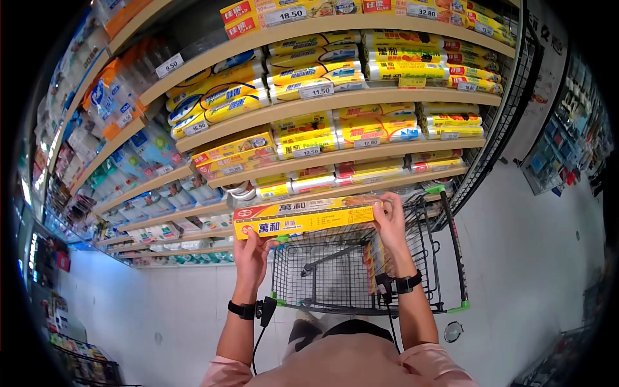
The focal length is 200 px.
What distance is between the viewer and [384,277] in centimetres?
41.2

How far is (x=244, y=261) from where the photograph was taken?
0.361m

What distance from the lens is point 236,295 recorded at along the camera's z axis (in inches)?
14.13

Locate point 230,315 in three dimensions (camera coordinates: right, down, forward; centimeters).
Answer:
(-18.5, 24.1, 34.6)

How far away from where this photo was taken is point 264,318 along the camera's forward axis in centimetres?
38.4

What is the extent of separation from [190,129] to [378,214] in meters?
0.600

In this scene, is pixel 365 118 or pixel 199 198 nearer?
pixel 365 118

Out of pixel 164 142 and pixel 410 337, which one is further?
pixel 164 142

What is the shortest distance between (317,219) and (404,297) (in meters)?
0.258

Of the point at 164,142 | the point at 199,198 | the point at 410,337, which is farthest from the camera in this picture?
the point at 199,198

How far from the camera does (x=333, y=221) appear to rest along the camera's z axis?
0.416 m

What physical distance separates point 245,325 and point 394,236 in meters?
0.370

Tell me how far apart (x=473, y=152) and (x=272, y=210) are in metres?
0.986

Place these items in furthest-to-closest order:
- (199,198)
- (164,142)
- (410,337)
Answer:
(199,198) > (164,142) > (410,337)

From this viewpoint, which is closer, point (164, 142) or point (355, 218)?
point (355, 218)

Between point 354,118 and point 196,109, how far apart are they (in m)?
0.523

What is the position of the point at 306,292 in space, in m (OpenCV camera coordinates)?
(-0.063, 0.513, 1.060)

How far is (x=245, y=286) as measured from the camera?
1.182 ft

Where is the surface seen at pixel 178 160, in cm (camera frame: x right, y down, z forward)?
(-52.6, -15.8, 61.0)

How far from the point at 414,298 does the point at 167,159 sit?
898 mm

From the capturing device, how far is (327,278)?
109.4cm

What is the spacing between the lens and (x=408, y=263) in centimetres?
37.9

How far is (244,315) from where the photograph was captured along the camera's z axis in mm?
348
